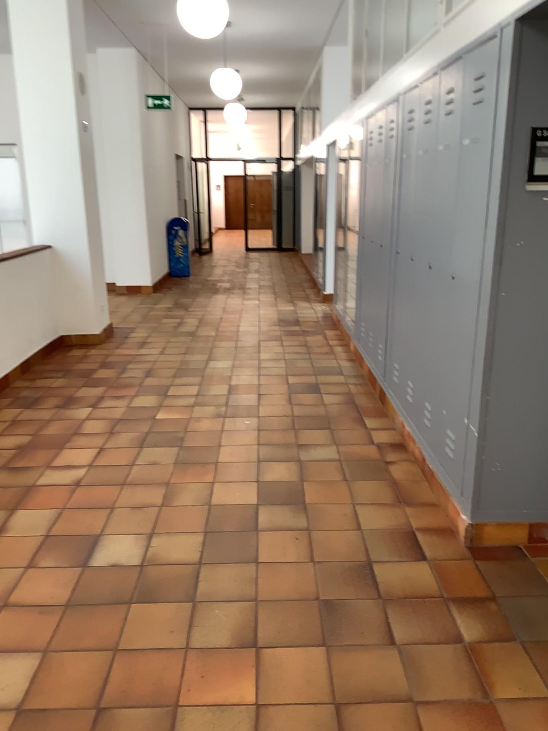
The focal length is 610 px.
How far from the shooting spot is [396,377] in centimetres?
413

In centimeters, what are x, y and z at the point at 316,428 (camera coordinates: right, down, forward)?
(30, 48, 412)

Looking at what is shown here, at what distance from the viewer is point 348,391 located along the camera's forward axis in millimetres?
4848

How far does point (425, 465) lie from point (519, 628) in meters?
1.28

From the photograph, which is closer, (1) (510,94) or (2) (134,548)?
(1) (510,94)

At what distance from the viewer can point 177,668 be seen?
2.06 m

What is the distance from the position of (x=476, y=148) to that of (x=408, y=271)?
1.25 metres

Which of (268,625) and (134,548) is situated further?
(134,548)

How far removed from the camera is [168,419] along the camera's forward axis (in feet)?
14.0

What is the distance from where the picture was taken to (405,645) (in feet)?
7.06

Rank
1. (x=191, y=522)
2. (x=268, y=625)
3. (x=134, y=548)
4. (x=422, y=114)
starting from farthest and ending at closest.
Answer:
(x=422, y=114) → (x=191, y=522) → (x=134, y=548) → (x=268, y=625)

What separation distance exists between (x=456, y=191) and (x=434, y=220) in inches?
14.7

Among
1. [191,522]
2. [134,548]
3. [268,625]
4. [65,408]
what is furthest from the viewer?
[65,408]

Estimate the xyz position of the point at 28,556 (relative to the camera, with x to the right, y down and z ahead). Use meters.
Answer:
(-1.08, 0.88, 2.68)

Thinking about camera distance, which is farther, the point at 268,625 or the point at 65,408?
the point at 65,408

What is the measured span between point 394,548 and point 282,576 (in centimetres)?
54

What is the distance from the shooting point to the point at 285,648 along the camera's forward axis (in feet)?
7.05

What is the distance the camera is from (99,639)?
219 cm

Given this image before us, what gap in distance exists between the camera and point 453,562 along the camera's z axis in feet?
8.62

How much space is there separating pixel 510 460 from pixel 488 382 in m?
0.37

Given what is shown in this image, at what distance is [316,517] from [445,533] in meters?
0.61

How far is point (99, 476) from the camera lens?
3430 mm

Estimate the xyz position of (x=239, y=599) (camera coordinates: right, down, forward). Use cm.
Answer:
(-13, 96, 241)
